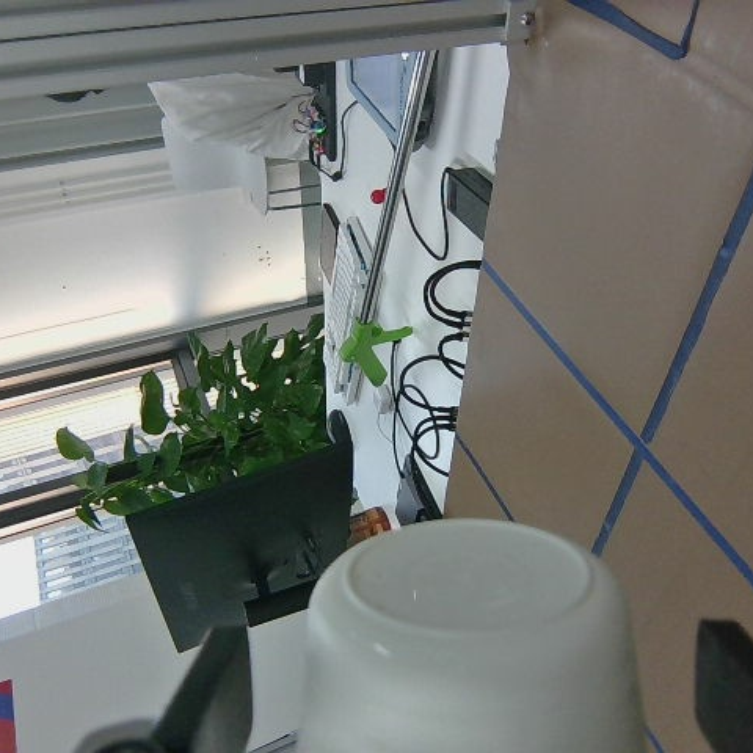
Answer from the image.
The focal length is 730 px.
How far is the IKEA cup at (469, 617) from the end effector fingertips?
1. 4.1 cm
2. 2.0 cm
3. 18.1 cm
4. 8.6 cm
1.
